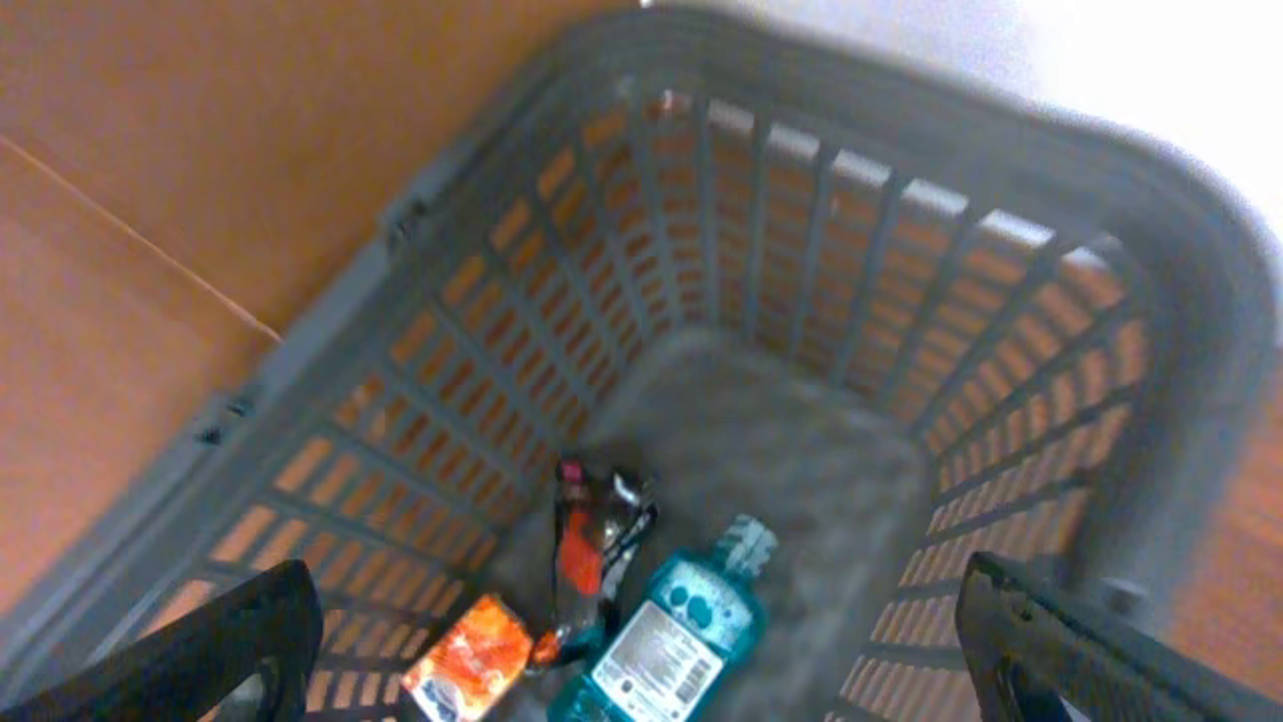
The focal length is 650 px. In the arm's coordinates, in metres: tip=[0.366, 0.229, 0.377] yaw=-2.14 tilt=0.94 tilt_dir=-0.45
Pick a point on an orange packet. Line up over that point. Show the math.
Orange packet: pixel (466, 672)
Going straight down, the gripper lands at: (725, 673)
Offset right in the image ≈ -0.161 m
Offset up in the image ≈ -0.001 m
Image right, in the arm's axes = (cos(yaw), sin(yaw)) = (cos(-2.14), sin(-2.14)) = (-0.539, -0.842)
Image up, in the arm's axes = (-sin(yaw), cos(yaw)) = (0.842, -0.539)
Move = offset right × image right + offset up × image up = -0.161 × (-0.539, -0.842) + (-0.001) × (0.842, -0.539) = (0.086, 0.136) m
New position = tip + move = (0.366, 0.229) + (0.086, 0.136) = (0.452, 0.365) m
Length of the move = √(0.086² + 0.136²) = 0.161 m
Lined up to begin with (within 0.02 m)? 0.161 ≥ 0.02, so no
